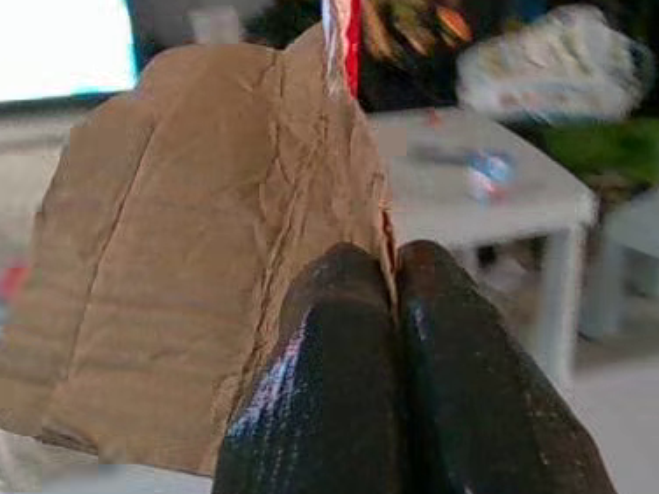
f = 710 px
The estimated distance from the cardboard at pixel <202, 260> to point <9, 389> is 4 cm.
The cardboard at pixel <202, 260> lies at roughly 14 cm from the camera.
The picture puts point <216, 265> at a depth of 14 cm.
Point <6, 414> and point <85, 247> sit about 4 cm from each other.
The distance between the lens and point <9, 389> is 14 cm.
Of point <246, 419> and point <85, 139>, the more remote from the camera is point <85, 139>.
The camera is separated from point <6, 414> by 13 cm.
